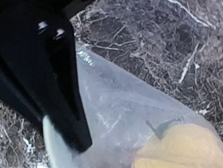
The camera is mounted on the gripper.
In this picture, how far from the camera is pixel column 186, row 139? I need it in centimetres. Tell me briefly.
The depth of pixel column 186, row 139 is 19.5 centimetres.
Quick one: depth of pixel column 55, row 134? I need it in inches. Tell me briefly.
Measured from the camera, pixel column 55, row 134 is 4.7 inches away.
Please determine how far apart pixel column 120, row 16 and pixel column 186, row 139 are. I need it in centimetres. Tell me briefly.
As the crow flies, pixel column 120, row 16 to pixel column 186, row 139 is 35.4 centimetres.
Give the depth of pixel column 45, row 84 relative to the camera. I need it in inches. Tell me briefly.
Pixel column 45, row 84 appears at a camera distance of 4.6 inches.
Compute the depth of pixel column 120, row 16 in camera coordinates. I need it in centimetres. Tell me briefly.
The estimated depth of pixel column 120, row 16 from the camera is 50.5 centimetres.
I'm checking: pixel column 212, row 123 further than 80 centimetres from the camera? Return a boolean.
False
